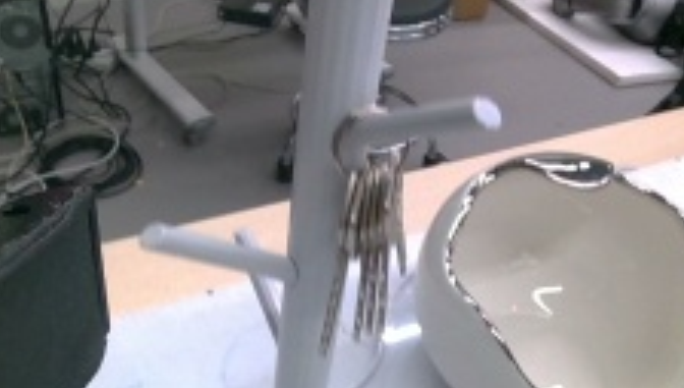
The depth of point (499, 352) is 25.7 centimeters.
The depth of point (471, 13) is 243.7 centimeters.
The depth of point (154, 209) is 141.8 centimeters.
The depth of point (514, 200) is 32.3 centimeters.
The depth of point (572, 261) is 35.0 centimeters.
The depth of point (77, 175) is 145.3 centimeters.
